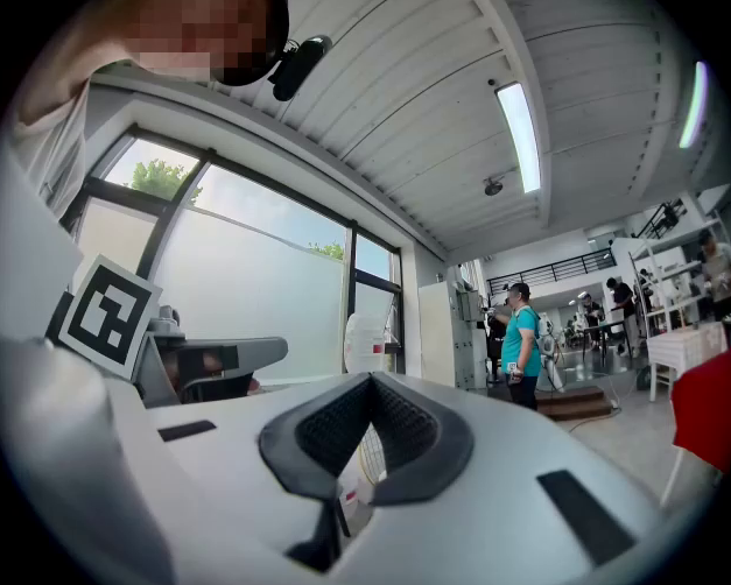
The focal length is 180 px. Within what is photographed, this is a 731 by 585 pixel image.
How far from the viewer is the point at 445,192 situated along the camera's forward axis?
1.828m

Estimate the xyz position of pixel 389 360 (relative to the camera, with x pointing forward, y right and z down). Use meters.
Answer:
(2.261, 0.326, 0.917)

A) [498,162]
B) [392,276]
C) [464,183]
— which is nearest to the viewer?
[498,162]

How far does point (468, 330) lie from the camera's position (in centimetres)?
217.4

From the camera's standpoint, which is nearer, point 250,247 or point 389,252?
point 250,247

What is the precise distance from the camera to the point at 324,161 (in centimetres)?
137.0

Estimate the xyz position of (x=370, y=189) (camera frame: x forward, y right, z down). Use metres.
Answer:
(1.760, 0.048, -1.132)

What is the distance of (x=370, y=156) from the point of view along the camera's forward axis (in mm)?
1454

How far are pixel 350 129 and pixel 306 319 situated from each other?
67.51 inches

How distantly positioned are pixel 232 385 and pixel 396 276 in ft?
8.018

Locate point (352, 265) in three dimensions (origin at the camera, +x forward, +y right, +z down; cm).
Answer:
(183.6, -13.6, -29.0)

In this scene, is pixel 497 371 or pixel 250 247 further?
pixel 497 371

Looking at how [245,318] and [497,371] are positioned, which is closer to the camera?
[245,318]

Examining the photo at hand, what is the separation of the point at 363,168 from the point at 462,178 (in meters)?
1.099

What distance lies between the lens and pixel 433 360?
187.5cm

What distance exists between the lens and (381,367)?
3.591 ft

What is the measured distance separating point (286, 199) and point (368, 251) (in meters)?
1.188

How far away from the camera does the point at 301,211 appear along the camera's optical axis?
163.9cm

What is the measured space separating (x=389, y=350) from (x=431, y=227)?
6.246 feet

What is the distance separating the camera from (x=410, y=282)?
2.309 metres

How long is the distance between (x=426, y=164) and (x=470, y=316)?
1.933 metres

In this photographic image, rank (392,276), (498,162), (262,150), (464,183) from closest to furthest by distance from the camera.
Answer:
(262,150)
(498,162)
(464,183)
(392,276)

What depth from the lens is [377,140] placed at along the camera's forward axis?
1.282 m
